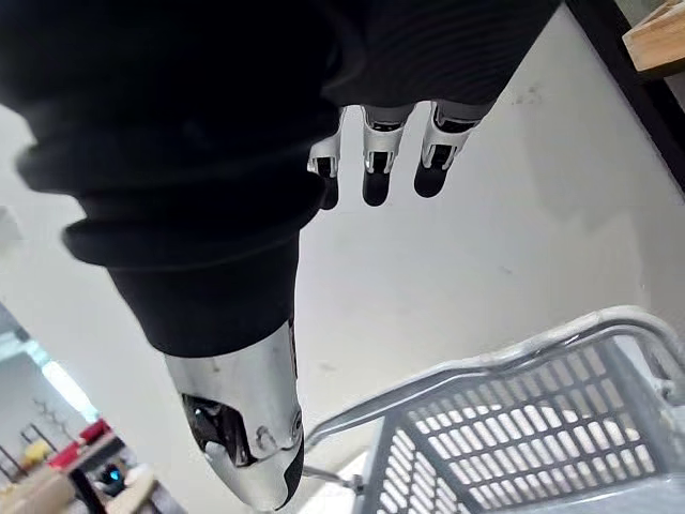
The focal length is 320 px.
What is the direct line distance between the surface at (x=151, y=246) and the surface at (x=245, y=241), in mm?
17 millimetres.

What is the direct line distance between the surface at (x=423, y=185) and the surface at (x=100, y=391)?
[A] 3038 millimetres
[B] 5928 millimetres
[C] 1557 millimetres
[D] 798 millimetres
D

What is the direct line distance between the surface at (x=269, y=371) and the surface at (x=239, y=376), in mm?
8 millimetres.

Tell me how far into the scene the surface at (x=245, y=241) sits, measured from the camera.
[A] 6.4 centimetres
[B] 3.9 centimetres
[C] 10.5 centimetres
A

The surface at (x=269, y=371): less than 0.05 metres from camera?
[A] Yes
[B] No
B

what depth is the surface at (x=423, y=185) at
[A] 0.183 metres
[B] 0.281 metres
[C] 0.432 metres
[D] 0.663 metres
A

